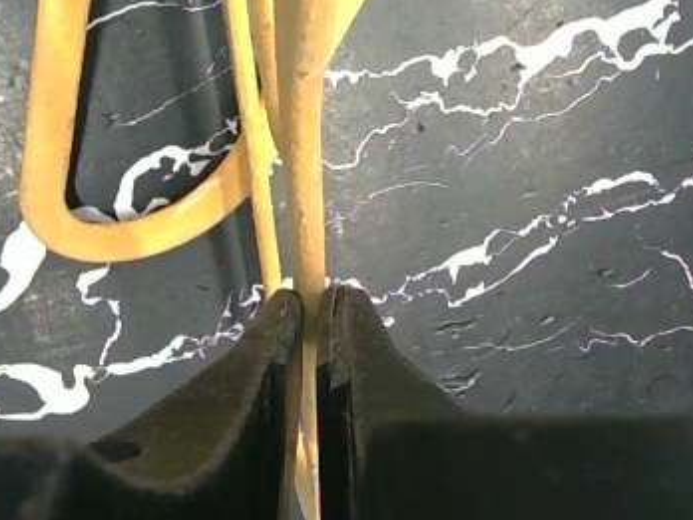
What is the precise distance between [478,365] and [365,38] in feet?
0.399

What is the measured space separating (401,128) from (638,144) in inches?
3.36

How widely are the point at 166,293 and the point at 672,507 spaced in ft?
0.740

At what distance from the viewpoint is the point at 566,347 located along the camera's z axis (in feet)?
0.939

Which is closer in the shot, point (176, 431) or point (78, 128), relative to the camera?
point (176, 431)

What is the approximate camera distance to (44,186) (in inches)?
8.57

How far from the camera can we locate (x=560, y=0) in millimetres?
242

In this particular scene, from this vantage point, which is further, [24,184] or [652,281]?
[652,281]

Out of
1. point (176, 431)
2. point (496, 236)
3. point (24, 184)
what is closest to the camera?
point (176, 431)

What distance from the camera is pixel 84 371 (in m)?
0.249

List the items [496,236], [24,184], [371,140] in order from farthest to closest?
[496,236] → [371,140] → [24,184]

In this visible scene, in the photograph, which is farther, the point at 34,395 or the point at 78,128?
the point at 34,395

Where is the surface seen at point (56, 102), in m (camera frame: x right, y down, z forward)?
(-0.077, -0.042, 0.207)

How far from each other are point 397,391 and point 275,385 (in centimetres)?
2.5

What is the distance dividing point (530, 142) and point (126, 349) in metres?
0.146

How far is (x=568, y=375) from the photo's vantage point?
29.0 cm

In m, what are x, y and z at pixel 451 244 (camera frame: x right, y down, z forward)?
(0.035, -0.006, 0.262)

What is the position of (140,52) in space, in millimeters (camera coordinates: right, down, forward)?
(-59, -59, 221)

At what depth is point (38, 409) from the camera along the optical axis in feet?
0.821

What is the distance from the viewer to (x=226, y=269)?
24.8cm

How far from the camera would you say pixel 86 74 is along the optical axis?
216 mm

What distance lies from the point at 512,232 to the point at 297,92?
0.541 feet

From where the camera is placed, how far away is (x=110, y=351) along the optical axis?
249 millimetres
